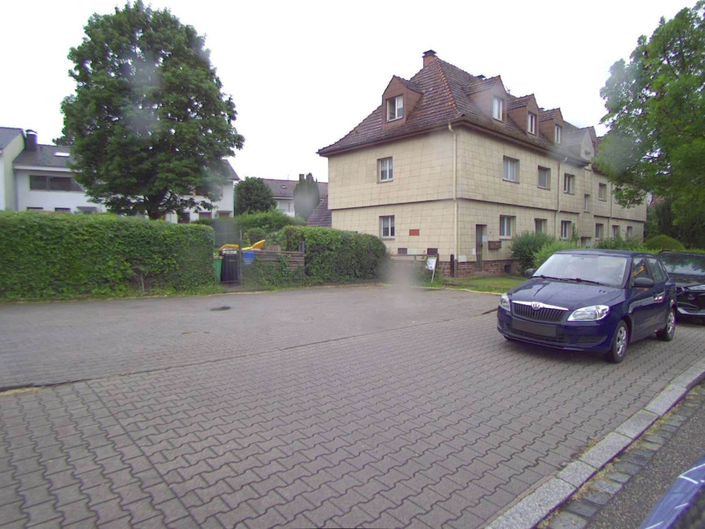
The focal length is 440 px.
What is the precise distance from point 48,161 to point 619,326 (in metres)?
44.1

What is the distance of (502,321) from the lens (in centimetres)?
655

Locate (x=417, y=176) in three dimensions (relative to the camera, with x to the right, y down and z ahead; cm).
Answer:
(283, -373, 1925)

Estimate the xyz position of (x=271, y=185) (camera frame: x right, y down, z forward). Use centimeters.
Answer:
(-1101, -1037, 5913)

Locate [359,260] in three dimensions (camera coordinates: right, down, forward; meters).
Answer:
(0.27, -0.14, 17.68)

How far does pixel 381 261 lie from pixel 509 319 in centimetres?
1246

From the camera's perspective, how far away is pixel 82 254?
10.9 metres

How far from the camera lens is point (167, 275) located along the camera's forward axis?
12.4 metres

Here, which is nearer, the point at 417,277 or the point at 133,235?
the point at 133,235

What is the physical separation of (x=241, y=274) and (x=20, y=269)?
5.74 metres

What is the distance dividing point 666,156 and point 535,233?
6.64 metres

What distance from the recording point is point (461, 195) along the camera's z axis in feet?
58.6

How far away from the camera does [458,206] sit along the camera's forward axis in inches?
707

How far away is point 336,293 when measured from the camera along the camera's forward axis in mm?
13353

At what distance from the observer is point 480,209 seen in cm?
1893

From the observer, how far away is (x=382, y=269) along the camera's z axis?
18.5m

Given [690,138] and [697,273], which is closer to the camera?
[697,273]

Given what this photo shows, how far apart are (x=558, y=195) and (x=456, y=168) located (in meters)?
9.67

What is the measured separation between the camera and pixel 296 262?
1550cm

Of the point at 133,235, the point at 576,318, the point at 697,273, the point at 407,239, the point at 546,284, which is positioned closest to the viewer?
the point at 576,318

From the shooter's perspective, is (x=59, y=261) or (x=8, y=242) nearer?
(x=8, y=242)

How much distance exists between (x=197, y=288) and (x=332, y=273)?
5.40 metres

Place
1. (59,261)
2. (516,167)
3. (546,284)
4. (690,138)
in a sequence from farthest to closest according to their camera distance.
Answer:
(516,167), (690,138), (59,261), (546,284)
